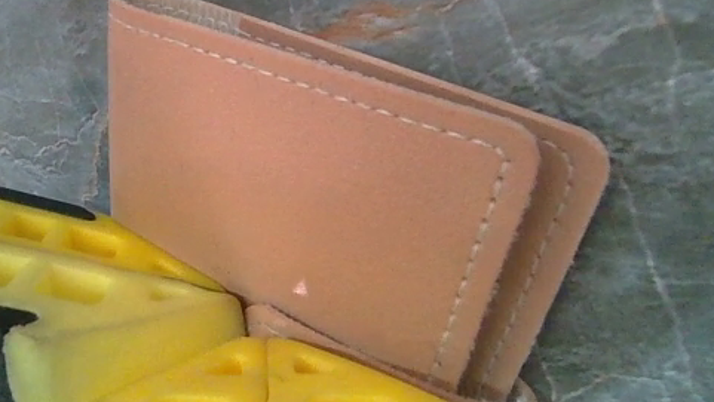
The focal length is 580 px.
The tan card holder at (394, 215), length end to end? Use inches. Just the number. 3.0
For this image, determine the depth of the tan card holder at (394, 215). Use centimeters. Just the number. 7.7
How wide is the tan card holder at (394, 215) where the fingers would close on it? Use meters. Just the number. 0.045
